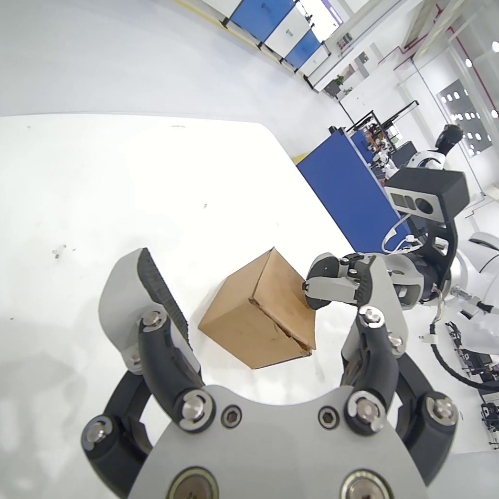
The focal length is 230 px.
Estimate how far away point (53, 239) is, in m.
0.168
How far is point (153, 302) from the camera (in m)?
0.080
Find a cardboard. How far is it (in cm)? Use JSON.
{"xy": [259, 315], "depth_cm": 19.5}
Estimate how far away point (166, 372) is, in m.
0.063
